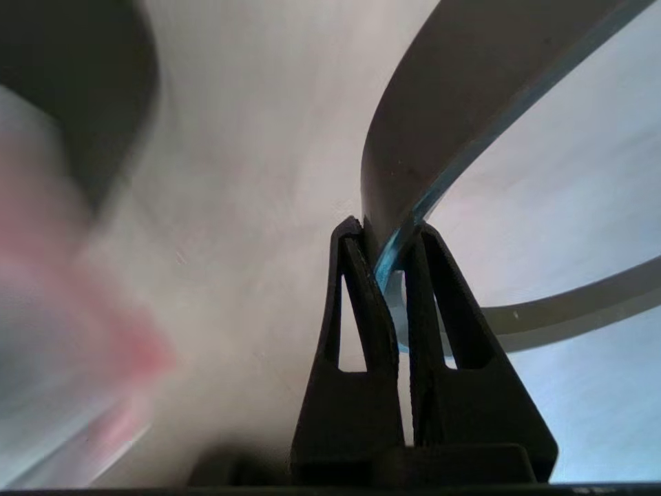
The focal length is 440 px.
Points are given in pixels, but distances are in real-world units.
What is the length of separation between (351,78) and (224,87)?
0.088 m

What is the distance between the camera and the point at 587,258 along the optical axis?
0.420 m

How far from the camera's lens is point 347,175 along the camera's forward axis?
35.8cm

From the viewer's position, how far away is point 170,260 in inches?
16.02

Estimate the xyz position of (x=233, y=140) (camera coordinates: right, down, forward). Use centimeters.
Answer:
(-7.2, -8.0, 33.7)

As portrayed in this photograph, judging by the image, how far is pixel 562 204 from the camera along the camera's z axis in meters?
0.380

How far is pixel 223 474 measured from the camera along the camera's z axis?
1.977 feet

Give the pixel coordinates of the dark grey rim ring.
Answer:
(455,89)

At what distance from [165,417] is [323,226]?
0.352 m

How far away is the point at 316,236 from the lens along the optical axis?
39.6 centimetres

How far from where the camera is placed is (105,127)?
0.329 metres

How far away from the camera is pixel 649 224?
39.7 cm

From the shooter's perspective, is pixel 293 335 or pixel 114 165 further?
pixel 293 335

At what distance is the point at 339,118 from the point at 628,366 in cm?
49.5

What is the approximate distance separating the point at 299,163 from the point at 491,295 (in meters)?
0.241

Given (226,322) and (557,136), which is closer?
(557,136)

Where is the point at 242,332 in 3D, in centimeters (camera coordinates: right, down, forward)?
(-9.2, 8.7, 47.0)

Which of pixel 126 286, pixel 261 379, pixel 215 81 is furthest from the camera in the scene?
pixel 261 379
